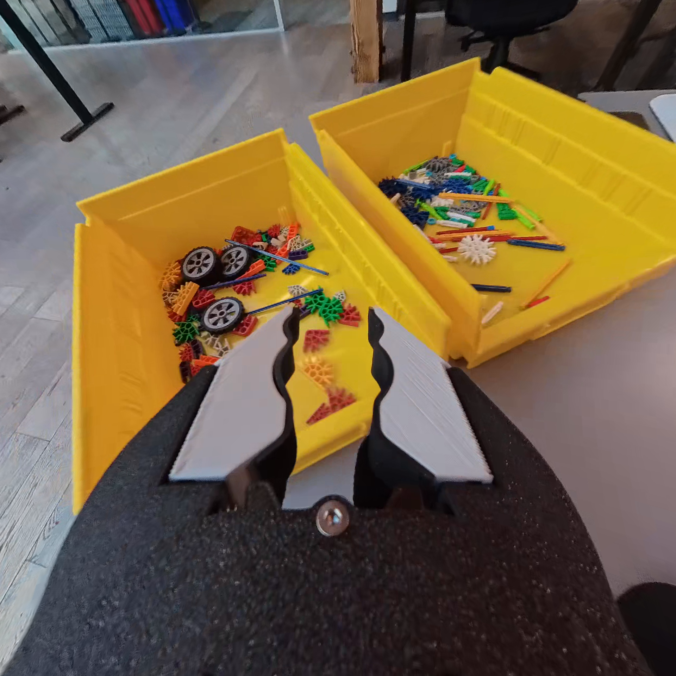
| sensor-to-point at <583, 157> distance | 26.4 cm |
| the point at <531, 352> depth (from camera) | 25.4 cm |
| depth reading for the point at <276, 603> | 4.2 cm |
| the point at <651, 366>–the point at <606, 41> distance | 320.1 cm |
